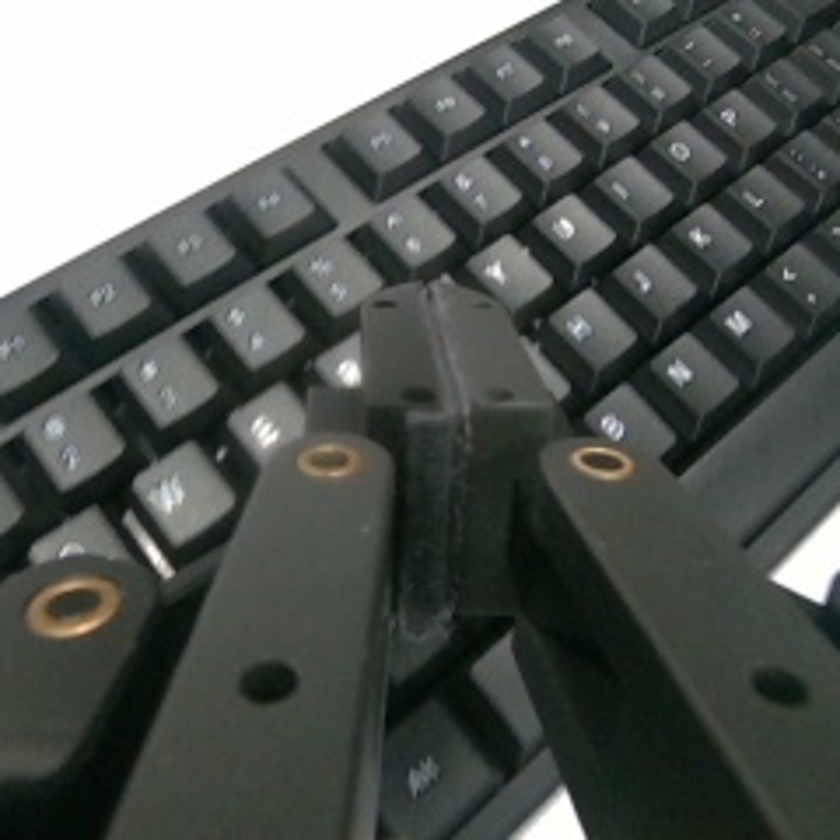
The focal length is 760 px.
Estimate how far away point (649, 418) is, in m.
0.14
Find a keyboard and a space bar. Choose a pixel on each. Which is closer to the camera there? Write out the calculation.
Keyboard: pixel (764, 194), depth ≈ 16.6 cm
Space bar: pixel (754, 470), depth ≈ 14.0 cm
Depths: 14.0 < 16.6
Closer: space bar
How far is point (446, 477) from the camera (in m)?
0.09
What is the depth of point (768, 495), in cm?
13.8
